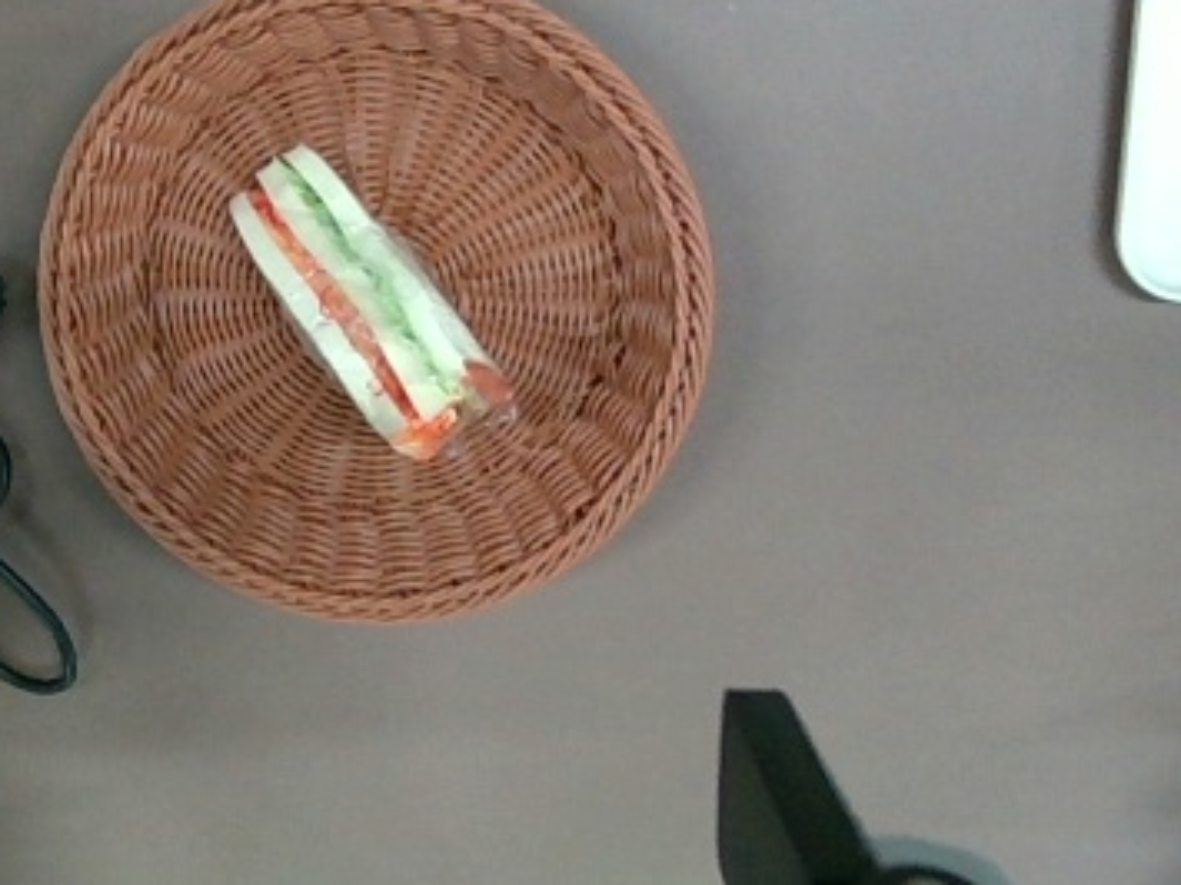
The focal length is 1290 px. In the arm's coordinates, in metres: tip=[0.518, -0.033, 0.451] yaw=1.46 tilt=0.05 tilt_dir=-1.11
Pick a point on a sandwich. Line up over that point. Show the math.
Sandwich: pixel (384, 327)
Spot straight below the gripper: (455, 226)
Gap right in the image ~ -0.026 m
Gap up in the image ~ -0.028 m
Image right, in the arm's axes = (cos(yaw), sin(yaw)) = (cos(1.46), sin(1.46)) = (0.111, 0.994)
Image up, in the arm's axes = (-sin(yaw), cos(yaw)) = (-0.994, 0.111)
Move = gap right * image right + gap up * image up = -0.026 * (0.111, 0.994) + (-0.028) * (-0.994, 0.111) = (0.025, -0.029) m
Target = tip + move = (0.518, -0.033) + (0.025, -0.029) = (0.543, -0.062) m
Length of the move = sqrt(0.025**2 + (-0.029)**2) = 0.038 m
Lined up already (within 0.02 m)? 0.038 >= 0.02, so no
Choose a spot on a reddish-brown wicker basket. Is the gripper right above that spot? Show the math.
Reddish-brown wicker basket: pixel (474, 118)
Spot straight below the gripper: (455, 226)
Gap right in the image ~ 0.009 m
Gap up in the image ~ 0.049 m
Image right, in the arm's axes = (cos(yaw), sin(yaw)) = (cos(1.46), sin(1.46)) = (0.111, 0.994)
Image up, in the arm's axes = (-sin(yaw), cos(yaw)) = (-0.994, 0.111)
Move = gap right * image right + gap up * image up = 0.009 * (0.111, 0.994) + 0.049 * (-0.994, 0.111) = (-0.048, 0.014) m
Target = tip + move = (0.518, -0.033) + (-0.048, 0.014) = (0.470, -0.019) m
Length of the move = sqrt((-0.048)**2 + 0.014**2) = 0.050 m
Lined up (within 0.02 m)? 0.050 >= 0.02, so no
